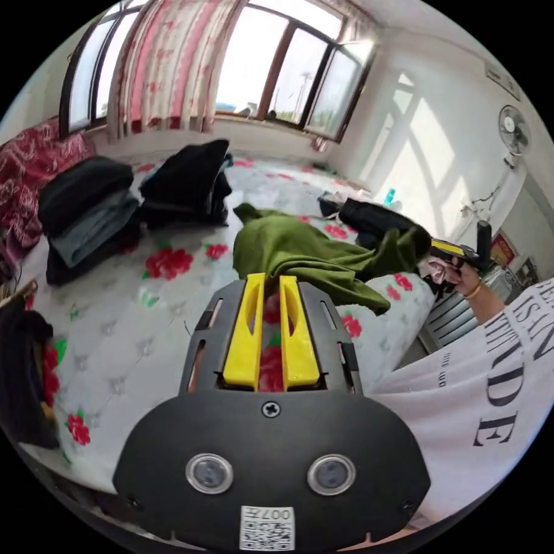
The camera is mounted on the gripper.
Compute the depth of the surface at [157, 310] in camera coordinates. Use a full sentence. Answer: From the lens, the surface at [157, 310] is about 36.7 centimeters away.
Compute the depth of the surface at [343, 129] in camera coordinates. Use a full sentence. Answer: From the lens, the surface at [343, 129] is about 135.9 centimeters away.
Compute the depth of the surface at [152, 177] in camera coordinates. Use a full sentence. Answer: From the lens, the surface at [152, 177] is about 41.0 centimeters away.
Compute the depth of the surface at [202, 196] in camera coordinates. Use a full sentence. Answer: From the lens, the surface at [202, 196] is about 47.8 centimeters away.
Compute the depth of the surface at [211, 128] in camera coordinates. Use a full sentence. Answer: From the lens, the surface at [211, 128] is about 119.1 centimeters away.
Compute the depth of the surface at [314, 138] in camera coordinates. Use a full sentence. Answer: From the lens, the surface at [314, 138] is about 169.0 centimeters away.
